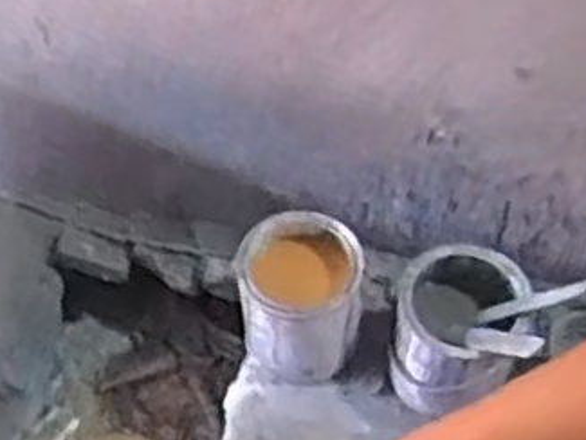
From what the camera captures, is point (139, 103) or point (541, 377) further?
point (139, 103)

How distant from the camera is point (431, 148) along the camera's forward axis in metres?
1.486

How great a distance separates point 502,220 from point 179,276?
1.767 ft

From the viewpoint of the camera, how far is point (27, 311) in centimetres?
188.6

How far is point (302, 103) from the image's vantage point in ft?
4.781

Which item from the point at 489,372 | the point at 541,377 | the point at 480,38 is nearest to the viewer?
the point at 541,377

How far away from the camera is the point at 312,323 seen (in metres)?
1.462

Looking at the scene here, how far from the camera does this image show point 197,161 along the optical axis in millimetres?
1672

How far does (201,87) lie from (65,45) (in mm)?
192

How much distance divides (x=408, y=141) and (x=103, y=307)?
0.737 m

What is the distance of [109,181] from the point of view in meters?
1.768

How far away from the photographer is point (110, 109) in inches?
60.88

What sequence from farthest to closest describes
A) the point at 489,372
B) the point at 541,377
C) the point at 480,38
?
the point at 489,372 → the point at 480,38 → the point at 541,377

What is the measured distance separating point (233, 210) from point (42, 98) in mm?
372

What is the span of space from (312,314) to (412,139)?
0.266 metres

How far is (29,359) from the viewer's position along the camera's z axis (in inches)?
73.31

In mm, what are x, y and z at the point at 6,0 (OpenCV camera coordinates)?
(-373, -285, 1418)

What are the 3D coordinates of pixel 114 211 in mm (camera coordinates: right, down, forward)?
(-295, -14, 1798)

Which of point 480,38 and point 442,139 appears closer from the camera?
point 480,38

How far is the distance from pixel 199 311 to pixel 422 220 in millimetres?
487

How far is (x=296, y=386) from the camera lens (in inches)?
62.89

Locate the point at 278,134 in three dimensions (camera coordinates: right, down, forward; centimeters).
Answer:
(-2.0, -11.8, 152.0)
